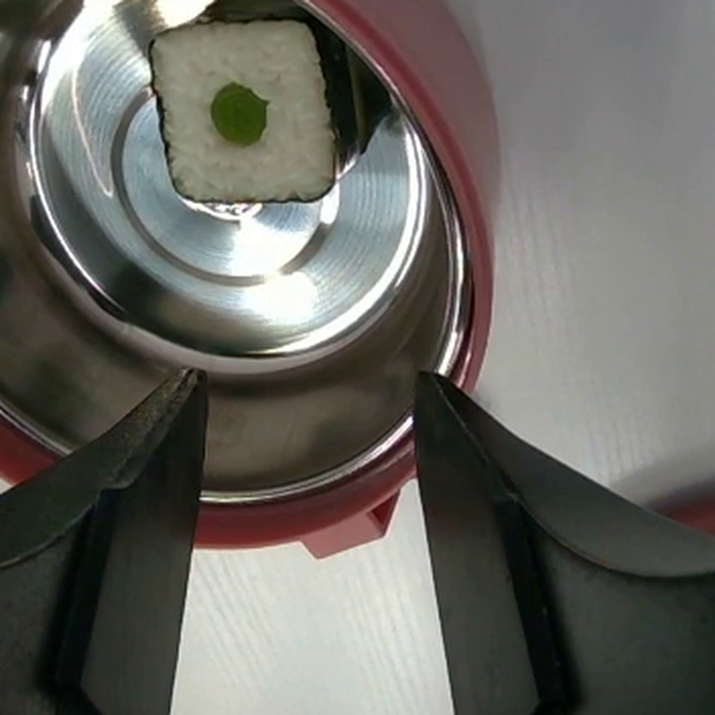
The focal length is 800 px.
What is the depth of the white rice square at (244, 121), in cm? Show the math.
Actual span ~ 4.0 cm
Opposite edges: (241, 23), (247, 202)
Span in pixels = sqrt((247 - 241)**2 + (202 - 23)**2) = 179 px
Distance from the camera = focal length * actual span / span in pixels = 800 * 4.0 / 179 = 17.9 cm
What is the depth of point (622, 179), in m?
0.194
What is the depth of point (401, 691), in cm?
30.7
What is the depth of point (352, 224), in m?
0.212
